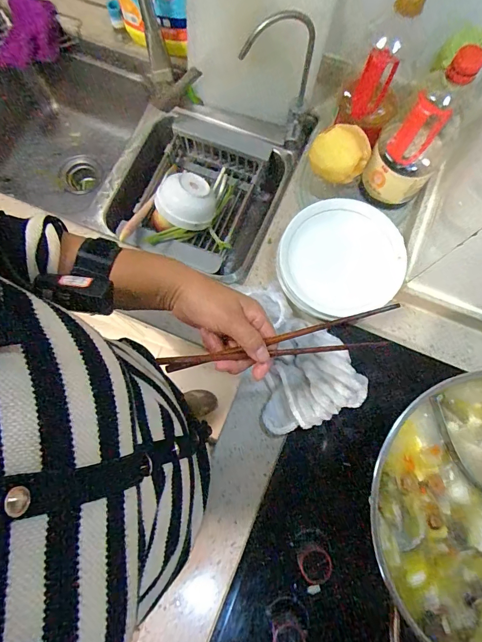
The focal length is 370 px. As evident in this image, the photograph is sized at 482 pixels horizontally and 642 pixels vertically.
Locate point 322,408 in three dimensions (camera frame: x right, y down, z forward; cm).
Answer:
(11.7, 12.6, 53.5)

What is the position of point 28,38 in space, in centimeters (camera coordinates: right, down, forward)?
(-45.3, -60.2, 77.6)

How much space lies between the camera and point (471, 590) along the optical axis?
411 mm

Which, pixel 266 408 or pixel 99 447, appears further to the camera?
pixel 266 408

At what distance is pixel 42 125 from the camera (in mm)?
931

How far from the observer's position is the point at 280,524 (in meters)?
0.545

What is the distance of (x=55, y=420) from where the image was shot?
21.5 centimetres

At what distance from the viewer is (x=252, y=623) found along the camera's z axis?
50.8 centimetres

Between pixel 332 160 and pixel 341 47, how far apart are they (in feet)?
0.810

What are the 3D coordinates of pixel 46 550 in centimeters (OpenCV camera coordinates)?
(-10.6, 12.5, 19.9)

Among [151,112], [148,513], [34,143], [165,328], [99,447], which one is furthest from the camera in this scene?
[34,143]

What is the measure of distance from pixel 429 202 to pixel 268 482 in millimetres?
524

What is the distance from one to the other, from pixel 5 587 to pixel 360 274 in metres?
0.551

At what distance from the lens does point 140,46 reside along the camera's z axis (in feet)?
2.440

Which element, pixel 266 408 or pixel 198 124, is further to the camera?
pixel 198 124

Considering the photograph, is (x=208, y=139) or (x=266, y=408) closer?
(x=266, y=408)

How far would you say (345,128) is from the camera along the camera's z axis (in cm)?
54.2

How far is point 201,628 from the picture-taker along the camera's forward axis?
0.516 metres

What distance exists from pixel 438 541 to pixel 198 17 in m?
0.909

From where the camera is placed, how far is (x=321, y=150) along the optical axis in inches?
21.99

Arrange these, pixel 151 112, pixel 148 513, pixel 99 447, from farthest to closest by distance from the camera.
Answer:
pixel 151 112, pixel 148 513, pixel 99 447

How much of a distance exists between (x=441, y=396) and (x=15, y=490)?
0.448 meters

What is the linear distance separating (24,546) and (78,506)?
31mm
